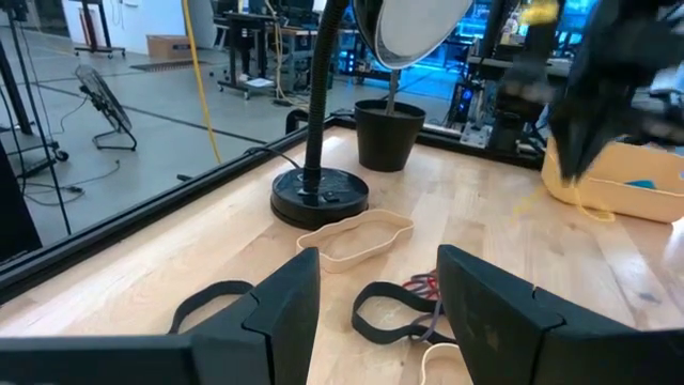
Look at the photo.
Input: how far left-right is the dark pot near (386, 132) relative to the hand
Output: right by 5.3cm
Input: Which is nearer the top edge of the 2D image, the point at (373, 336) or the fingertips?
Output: the fingertips
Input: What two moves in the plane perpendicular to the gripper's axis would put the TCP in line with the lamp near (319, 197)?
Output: left by 4.2cm / down by 8.9cm
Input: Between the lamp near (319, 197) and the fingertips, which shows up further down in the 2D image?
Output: the fingertips
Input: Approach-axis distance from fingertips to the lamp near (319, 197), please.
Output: 29.7cm
